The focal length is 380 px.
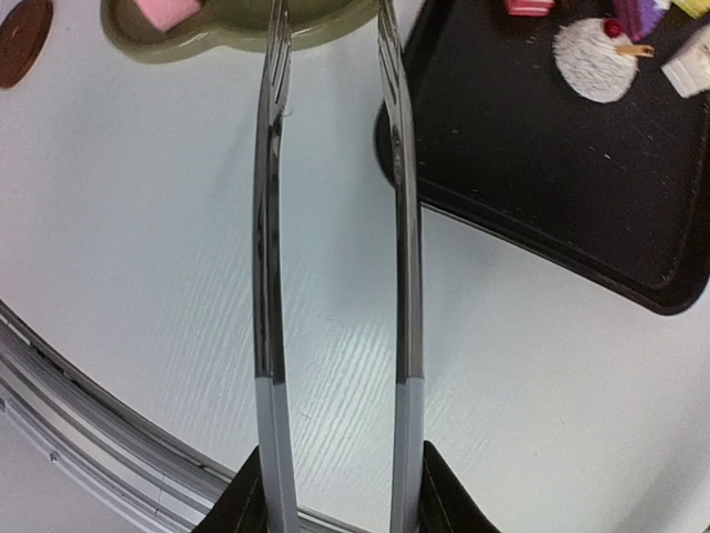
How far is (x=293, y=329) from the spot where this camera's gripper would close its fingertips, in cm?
14.6

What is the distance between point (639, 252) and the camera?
200 millimetres

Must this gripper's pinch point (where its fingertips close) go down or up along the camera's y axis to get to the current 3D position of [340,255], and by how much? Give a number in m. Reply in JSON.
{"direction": "up", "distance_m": 0.059}

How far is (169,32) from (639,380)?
16.56 inches

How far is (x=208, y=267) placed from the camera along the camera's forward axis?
0.785 ft

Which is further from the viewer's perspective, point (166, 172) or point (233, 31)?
point (166, 172)

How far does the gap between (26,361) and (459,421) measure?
384 millimetres

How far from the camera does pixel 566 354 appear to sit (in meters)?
0.214

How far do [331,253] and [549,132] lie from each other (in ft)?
0.512

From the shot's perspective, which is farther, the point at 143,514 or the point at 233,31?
the point at 143,514

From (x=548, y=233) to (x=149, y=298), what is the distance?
0.885 feet

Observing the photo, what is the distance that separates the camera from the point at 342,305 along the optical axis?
0.230m

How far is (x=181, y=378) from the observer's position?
0.820 feet

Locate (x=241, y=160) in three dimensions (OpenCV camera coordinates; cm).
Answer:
(-6.7, -6.8, 23.1)

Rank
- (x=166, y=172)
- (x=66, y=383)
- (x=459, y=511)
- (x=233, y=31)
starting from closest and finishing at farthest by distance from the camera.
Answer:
(x=459, y=511) < (x=233, y=31) < (x=166, y=172) < (x=66, y=383)

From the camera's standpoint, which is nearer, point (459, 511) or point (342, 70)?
point (459, 511)

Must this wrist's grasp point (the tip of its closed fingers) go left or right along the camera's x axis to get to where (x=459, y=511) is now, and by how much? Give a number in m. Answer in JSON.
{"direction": "right", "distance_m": 0.023}

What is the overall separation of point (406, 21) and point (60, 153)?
29.1 cm

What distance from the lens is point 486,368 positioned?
221 mm

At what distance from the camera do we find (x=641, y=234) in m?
0.199

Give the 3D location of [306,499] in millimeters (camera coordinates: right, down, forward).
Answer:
(-30, 171, 246)

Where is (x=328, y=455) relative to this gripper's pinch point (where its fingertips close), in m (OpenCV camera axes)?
(-0.012, 0.077, 0.147)

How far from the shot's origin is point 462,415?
0.226 m

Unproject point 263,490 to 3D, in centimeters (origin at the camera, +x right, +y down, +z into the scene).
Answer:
(-1.8, 4.8, 7.2)

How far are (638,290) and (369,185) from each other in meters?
0.189

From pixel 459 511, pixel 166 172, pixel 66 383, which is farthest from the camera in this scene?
pixel 66 383

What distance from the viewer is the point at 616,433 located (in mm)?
212
